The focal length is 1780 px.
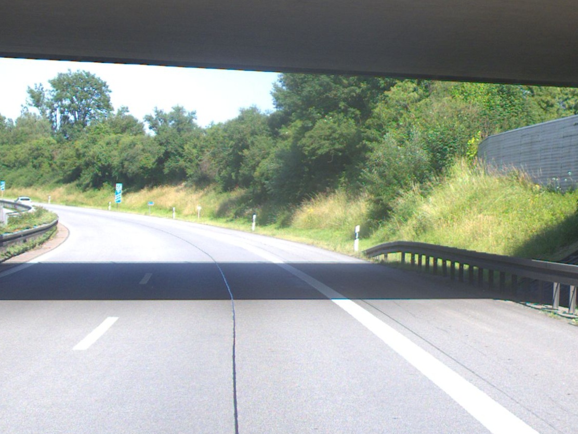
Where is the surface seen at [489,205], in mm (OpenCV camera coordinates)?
(7486, -432, 66364)

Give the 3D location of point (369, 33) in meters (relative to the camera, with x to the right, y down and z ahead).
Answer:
(1.57, -3.55, 34.67)

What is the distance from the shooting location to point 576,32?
33074mm

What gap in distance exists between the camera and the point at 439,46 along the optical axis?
119 feet

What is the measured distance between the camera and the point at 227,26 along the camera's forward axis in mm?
34661

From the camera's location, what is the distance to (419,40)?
1404 inches

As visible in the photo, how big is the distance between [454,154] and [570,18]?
48383 mm

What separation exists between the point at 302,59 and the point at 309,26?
5832 millimetres

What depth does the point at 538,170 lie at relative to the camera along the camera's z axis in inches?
2662

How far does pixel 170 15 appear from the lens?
33647 millimetres

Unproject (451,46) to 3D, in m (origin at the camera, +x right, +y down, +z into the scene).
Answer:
(3.30, -3.43, 36.14)

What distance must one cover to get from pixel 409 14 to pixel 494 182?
40960 mm

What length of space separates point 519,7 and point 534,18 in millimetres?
1523

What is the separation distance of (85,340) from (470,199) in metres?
52.6

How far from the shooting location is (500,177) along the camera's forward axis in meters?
72.1

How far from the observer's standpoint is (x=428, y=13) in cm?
3142

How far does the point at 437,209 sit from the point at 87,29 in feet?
128

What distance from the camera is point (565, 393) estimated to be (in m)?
15.1
